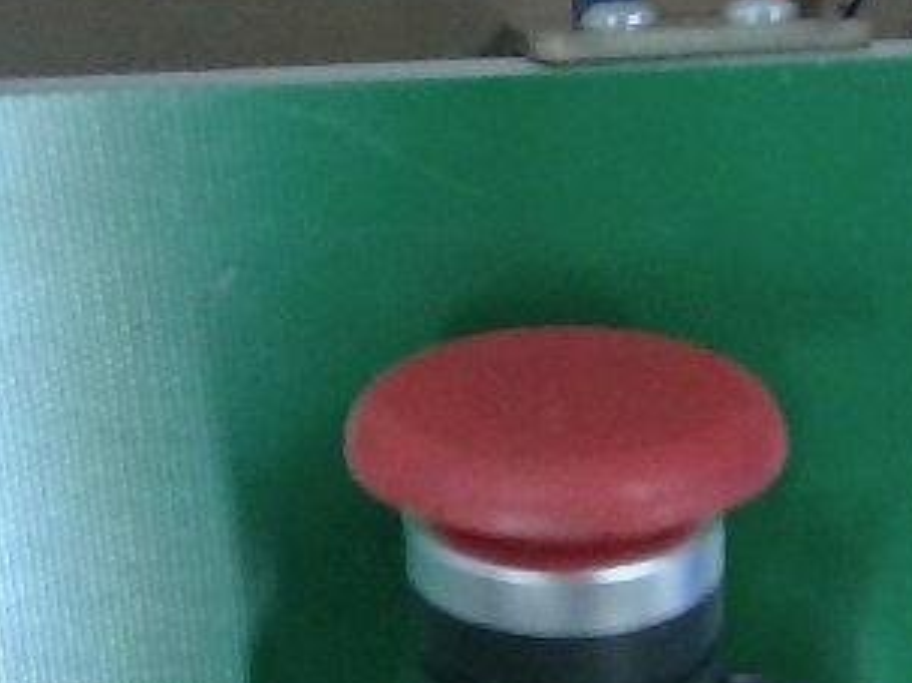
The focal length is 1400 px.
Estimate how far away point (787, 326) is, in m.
0.146
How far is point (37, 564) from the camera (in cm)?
15.4
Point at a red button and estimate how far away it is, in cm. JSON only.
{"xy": [549, 446], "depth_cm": 12.3}
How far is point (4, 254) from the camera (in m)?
0.145
